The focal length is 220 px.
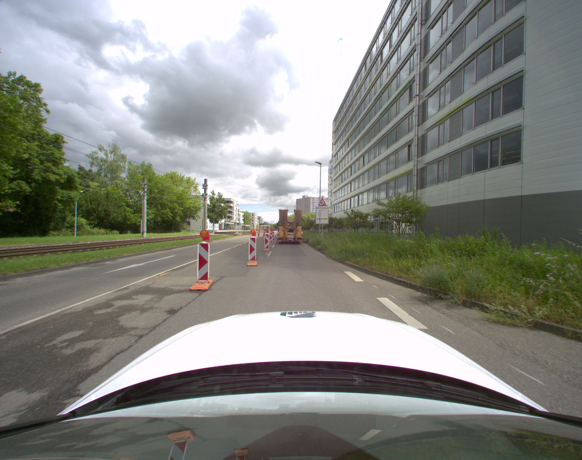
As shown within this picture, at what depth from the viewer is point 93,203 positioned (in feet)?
123

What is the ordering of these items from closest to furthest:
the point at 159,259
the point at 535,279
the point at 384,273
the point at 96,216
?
the point at 535,279
the point at 384,273
the point at 159,259
the point at 96,216

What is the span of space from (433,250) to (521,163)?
12.8 m

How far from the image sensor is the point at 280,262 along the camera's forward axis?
9.87m

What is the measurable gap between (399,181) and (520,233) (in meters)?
15.1

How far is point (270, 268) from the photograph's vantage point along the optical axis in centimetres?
857

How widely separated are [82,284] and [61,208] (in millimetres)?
29291

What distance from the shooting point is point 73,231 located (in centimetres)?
3266

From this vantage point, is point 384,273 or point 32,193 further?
point 32,193

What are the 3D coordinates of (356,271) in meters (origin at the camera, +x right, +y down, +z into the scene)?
(2.24, 1.53, 7.95)

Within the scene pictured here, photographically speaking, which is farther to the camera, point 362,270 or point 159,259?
point 159,259

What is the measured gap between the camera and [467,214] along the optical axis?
1646 cm

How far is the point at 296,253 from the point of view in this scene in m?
13.4

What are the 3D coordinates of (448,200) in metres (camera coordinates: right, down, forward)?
(12.93, -2.32, 18.37)

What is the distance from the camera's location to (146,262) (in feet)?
32.1

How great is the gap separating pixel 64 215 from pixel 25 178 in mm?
7042

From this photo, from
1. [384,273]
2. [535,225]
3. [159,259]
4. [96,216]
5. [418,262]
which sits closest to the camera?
[418,262]

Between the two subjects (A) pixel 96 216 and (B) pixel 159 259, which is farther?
(A) pixel 96 216

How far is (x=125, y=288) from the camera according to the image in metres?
5.63

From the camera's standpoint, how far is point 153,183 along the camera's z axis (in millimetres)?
47562

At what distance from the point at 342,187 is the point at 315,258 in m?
42.0

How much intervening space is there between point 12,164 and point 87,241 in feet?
30.7

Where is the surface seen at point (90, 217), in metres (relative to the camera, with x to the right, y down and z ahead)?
(-35.58, -2.00, 37.92)
